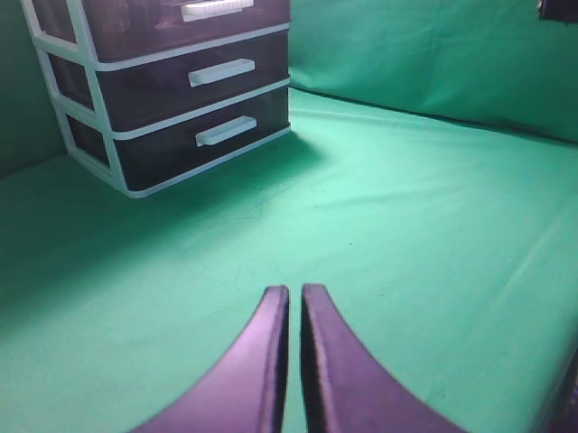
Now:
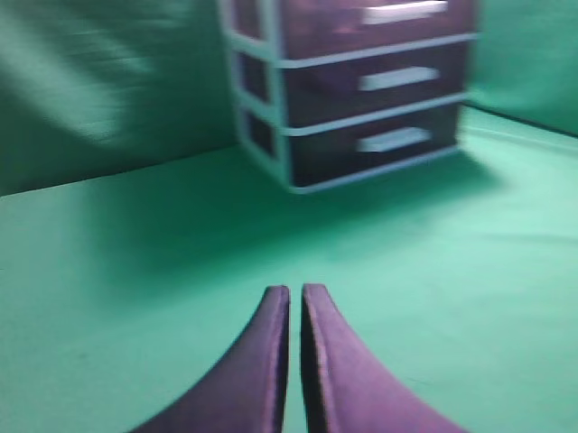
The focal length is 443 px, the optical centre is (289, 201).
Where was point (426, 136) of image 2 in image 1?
[258, 123]
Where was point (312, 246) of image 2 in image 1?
[160, 248]
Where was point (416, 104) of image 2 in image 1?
[243, 94]
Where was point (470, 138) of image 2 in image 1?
[297, 119]
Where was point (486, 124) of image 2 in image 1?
[311, 104]
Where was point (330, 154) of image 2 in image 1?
[166, 152]
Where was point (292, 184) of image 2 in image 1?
[129, 189]
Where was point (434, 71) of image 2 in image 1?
[258, 62]
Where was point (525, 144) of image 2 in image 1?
[343, 120]
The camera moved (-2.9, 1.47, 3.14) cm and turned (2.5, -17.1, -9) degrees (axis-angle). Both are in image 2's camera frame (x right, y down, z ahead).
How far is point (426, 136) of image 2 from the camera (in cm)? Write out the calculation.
Match in image 1: (258, 123)
Lens distortion: small
With the camera's turn undone = (258, 123) rotated by (-2.5, 17.1, 9) degrees = (403, 148)
Parallax in x = 403 - 426 = -23 px
Pixels from centre = 403 - 289 = 114 px
Depth = (focal length * move right - pixels from centre * move ahead) / parallax = (443 * (-2.9) - 114 * 3.14) / (-23) = (-1284.7 - 357.96) / (-23) = -1642.66 / (-23) = 71.4 cm
